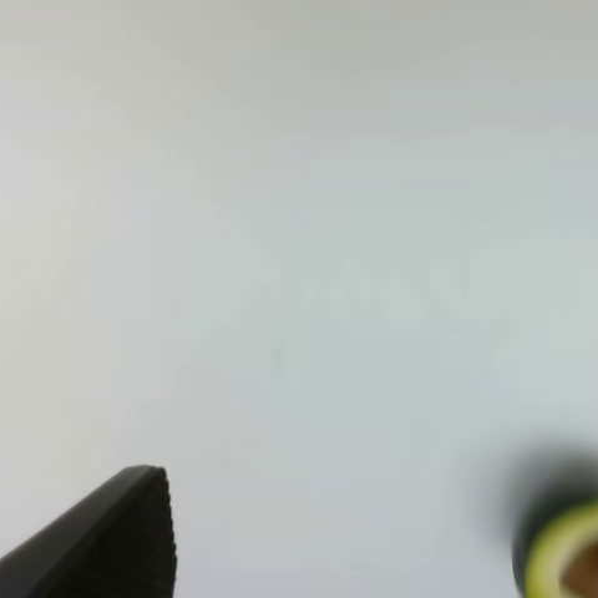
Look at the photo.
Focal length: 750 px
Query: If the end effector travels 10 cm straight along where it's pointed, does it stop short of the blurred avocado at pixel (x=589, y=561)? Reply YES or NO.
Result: YES
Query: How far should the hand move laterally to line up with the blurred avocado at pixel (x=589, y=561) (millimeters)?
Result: 73 mm right
